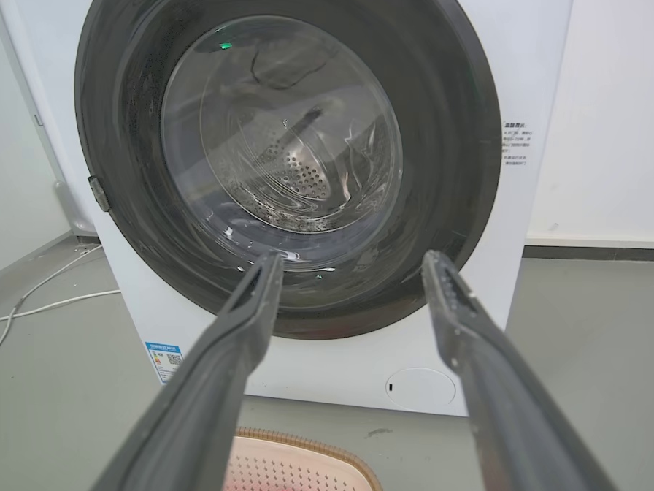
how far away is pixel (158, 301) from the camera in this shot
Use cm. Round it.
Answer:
61 cm
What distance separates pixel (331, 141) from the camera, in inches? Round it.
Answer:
18 in
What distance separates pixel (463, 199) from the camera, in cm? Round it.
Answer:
37 cm
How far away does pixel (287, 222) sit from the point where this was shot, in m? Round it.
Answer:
0.52 m
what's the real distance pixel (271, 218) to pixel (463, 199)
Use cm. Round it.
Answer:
27 cm
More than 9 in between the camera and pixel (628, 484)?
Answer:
yes
